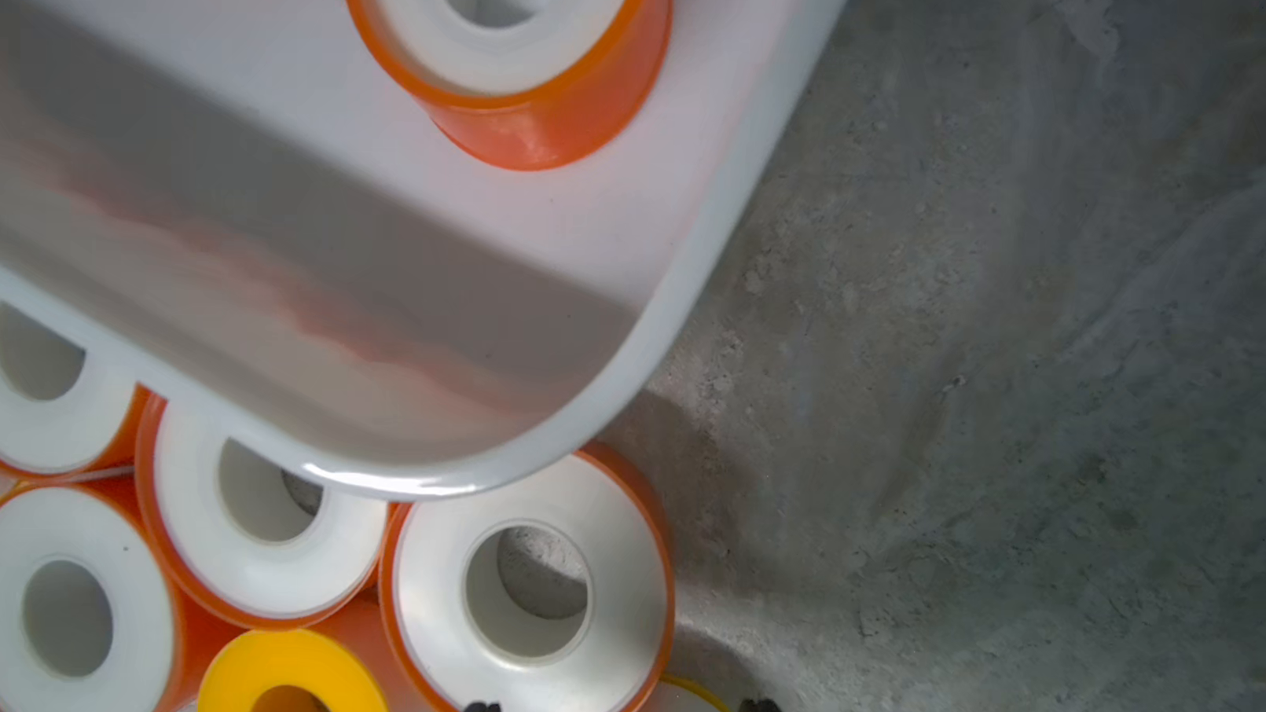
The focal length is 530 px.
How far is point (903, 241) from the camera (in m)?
0.13
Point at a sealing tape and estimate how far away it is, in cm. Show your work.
Position in the image: (533, 86)
Endpoints: (381, 66), (660, 66)
Span in pixels = 660 − 381 = 279 px
True span ≈ 6.2 cm
Distance = focal length × true span ÷ span in pixels = 530 × 6.2 ÷ 279 = 11.8 cm
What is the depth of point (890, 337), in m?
0.13
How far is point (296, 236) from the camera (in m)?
0.15
